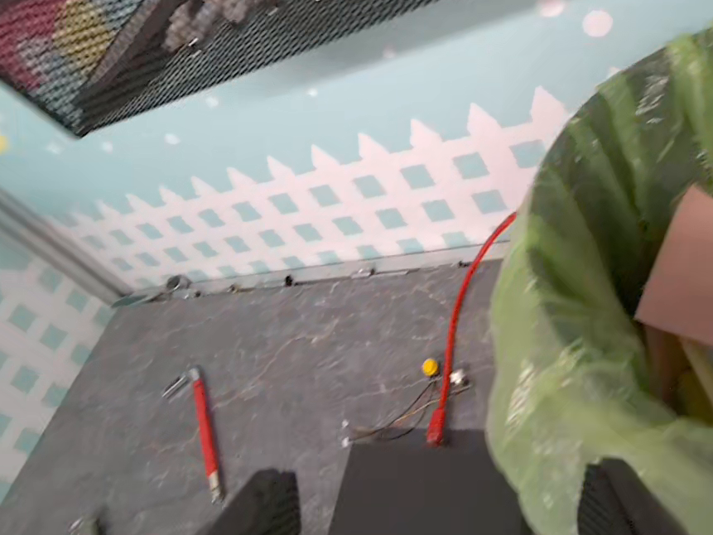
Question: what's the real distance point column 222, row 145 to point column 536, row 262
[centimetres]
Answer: Roughly 46.7 centimetres.

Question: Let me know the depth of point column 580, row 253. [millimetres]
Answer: I'd say 247 millimetres.

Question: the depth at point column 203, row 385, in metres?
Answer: Depth: 0.703 metres.

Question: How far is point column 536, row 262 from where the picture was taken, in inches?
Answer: About 8.8 inches.

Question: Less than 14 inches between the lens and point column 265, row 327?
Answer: Nope

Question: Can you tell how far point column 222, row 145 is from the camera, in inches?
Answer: Roughly 24.4 inches.

